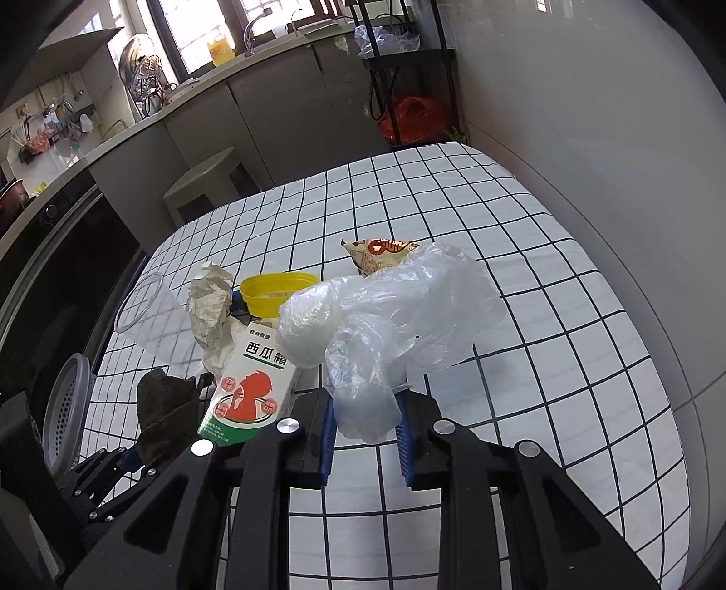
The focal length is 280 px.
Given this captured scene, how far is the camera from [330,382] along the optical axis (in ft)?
0.34

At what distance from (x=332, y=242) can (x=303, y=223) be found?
0.234ft

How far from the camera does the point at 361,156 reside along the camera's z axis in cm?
103.0

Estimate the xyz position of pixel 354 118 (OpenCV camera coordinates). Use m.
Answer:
(-0.039, -0.742, 0.898)

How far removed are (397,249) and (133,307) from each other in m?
0.26

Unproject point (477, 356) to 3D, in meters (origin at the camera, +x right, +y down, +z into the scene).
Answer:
(0.080, 0.033, 0.186)

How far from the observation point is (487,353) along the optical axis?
0.18 metres

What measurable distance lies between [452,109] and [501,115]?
0.23 metres

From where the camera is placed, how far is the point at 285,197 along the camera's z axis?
417mm

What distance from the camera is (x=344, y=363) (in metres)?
0.10

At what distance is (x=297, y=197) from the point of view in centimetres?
40.5

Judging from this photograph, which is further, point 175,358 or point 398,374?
point 175,358

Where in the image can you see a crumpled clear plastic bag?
(390, 313)

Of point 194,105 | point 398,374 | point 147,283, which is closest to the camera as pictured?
point 398,374

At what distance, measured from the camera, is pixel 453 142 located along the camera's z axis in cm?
40.2

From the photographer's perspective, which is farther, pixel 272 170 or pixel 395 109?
pixel 272 170

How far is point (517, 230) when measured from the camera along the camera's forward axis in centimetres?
24.9

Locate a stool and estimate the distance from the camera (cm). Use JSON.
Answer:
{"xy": [209, 182], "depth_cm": 75.2}

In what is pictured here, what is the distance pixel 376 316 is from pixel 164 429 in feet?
0.58
